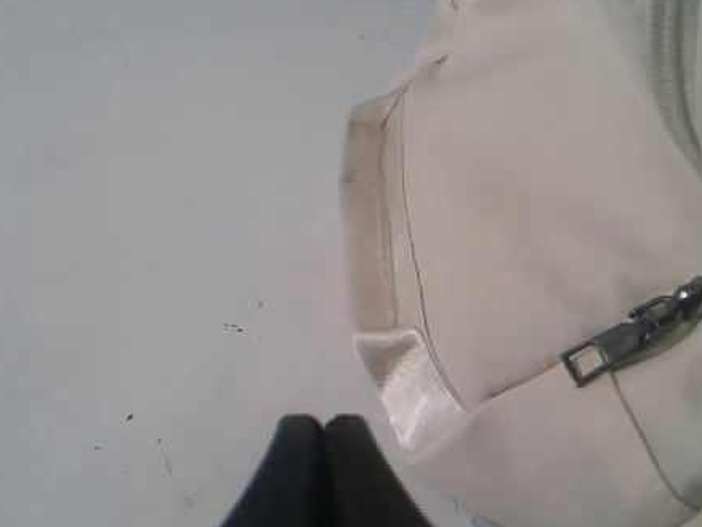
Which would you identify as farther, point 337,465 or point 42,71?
point 42,71

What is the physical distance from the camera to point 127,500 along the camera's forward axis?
257 millimetres

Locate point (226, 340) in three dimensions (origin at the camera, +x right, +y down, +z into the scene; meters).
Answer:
(-0.049, 0.030, 0.305)

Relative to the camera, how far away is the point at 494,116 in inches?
11.30

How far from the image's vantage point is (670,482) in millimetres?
190

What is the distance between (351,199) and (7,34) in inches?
13.60

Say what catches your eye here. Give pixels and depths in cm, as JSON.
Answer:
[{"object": "duffel bag", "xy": [569, 202], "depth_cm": 24.5}]

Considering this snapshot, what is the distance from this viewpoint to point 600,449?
20.2cm

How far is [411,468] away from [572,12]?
0.149m

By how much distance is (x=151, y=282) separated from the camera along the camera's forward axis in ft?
1.094

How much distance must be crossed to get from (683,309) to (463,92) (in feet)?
0.458

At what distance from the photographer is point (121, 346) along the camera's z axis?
1.009ft

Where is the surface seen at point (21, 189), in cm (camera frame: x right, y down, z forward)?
(-16.6, -3.7, 39.2)

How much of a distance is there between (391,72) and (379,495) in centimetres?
38.2

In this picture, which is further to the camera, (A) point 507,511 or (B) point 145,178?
(B) point 145,178

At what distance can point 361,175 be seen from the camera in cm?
32.3

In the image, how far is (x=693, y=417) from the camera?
18.9 centimetres

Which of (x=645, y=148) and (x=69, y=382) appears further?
(x=69, y=382)
